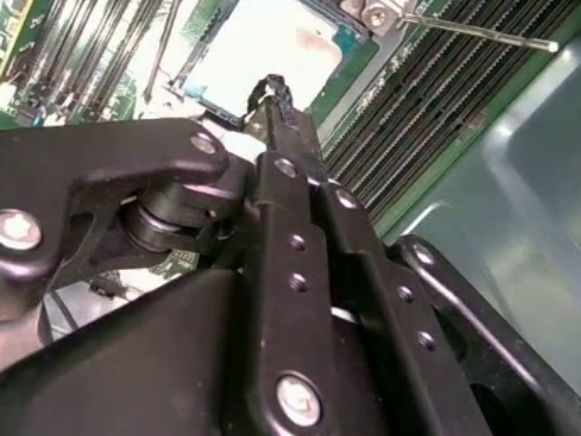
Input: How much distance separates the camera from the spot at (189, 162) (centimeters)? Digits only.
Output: 10.6
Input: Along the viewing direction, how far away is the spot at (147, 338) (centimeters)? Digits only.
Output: 7.2
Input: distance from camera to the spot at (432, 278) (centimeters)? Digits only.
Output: 12.0
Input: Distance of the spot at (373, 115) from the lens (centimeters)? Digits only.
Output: 22.2
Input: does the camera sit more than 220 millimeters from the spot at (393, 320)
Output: no
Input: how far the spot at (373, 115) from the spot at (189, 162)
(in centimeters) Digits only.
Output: 13.1
